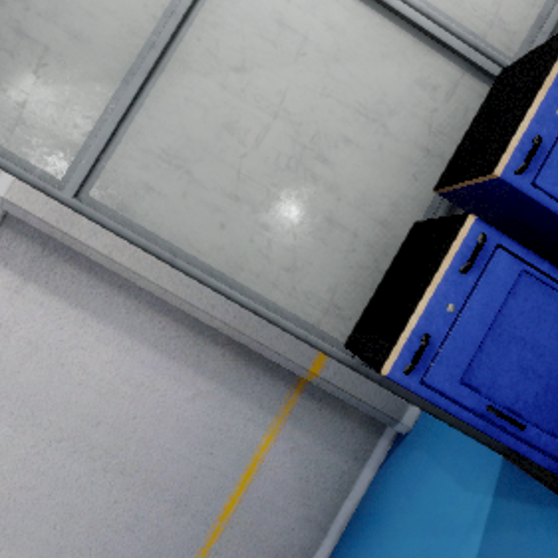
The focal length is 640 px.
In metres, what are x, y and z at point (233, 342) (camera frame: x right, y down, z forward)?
(-0.40, 0.56, 5.75)

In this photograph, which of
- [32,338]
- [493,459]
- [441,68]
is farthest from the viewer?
[32,338]

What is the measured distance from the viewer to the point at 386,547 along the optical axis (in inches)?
197

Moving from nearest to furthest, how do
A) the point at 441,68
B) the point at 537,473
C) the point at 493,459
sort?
the point at 537,473, the point at 441,68, the point at 493,459

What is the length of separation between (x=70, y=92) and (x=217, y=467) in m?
3.58

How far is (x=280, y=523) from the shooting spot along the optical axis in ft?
19.2

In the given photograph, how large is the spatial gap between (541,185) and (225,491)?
4.17 m

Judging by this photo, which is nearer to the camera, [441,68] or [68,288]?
[441,68]

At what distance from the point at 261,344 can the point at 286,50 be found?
269 centimetres

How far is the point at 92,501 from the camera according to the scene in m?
5.70

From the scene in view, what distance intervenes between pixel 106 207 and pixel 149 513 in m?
3.29

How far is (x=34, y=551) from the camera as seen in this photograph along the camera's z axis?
567cm

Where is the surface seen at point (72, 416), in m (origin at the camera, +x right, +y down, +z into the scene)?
(-1.78, 1.18, 5.66)

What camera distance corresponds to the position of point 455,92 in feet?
12.2

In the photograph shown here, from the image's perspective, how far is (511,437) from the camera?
278 centimetres

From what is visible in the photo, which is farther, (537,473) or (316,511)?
(316,511)

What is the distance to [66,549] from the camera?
18.7ft

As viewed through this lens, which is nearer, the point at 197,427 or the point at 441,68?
the point at 441,68

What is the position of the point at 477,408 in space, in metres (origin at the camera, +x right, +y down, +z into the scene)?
(0.87, 0.56, 2.76)

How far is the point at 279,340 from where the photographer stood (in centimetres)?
556

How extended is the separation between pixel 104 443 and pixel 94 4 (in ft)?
12.1

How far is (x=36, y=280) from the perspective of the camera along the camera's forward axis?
18.3ft

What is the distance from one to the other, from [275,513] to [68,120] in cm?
395
